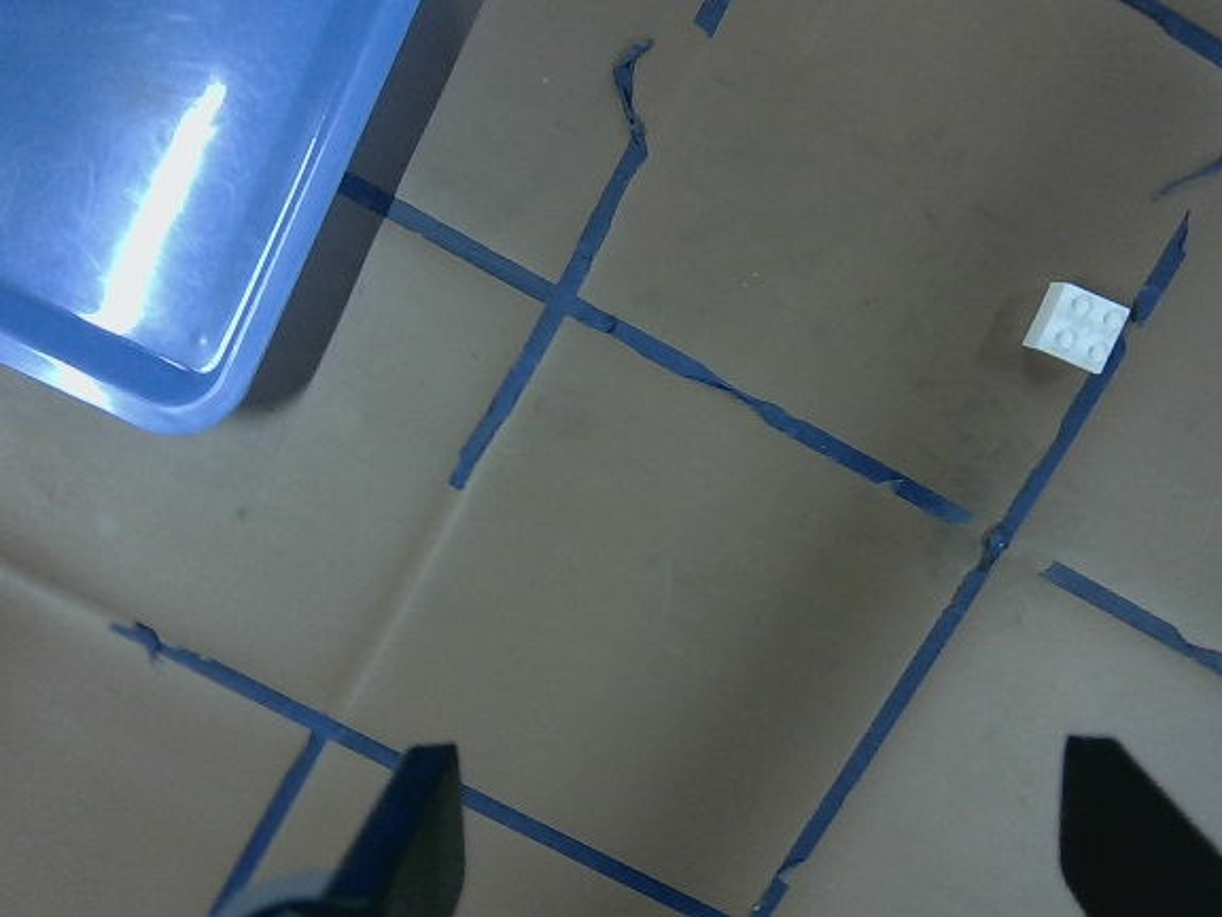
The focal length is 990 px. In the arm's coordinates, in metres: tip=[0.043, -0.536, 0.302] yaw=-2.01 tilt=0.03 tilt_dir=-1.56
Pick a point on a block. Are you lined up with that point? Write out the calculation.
Block: at (1076, 323)
Where the gripper would land: (692, 467)
Gap right in the image ≈ 0.171 m
Gap up in the image ≈ 0.065 m
Image right, in the arm's axes = (cos(yaw), sin(yaw)) = (cos(-2.01), sin(-2.01)) = (-0.425, -0.905)
Image up, in the arm's axes = (-sin(yaw), cos(yaw)) = (0.905, -0.425)
Move = gap right × image right + gap up × image up = 0.171 × (-0.425, -0.905) + 0.065 × (0.905, -0.425) = (-0.014, -0.182) m
New position = tip + move = (0.043, -0.536) + (-0.014, -0.182) = (0.029, -0.718) m
Length of the move = √((-0.014)² + (-0.182)²) = 0.183 m
Lined up (within 0.02 m)? 0.183 ≥ 0.02, so no
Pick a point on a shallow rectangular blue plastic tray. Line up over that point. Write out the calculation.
Shallow rectangular blue plastic tray: at (200, 45)
Where the gripper would land: (692, 467)
Gap right in the image ≈ -0.213 m
Gap up in the image ≈ 0.194 m
Image right, in the arm's axes = (cos(yaw), sin(yaw)) = (cos(-2.01), sin(-2.01)) = (-0.425, -0.905)
Image up, in the arm's axes = (-sin(yaw), cos(yaw)) = (0.905, -0.425)
Move = gap right × image right + gap up × image up = -0.213 × (-0.425, -0.905) + 0.194 × (0.905, -0.425) = (0.266, 0.110) m
New position = tip + move = (0.043, -0.536) + (0.266, 0.110) = (0.309, -0.426) m
Length of the move = √(0.266² + 0.110²) = 0.288 m
Lined up before moving (within 0.02 m)? 0.288 ≥ 0.02, so no
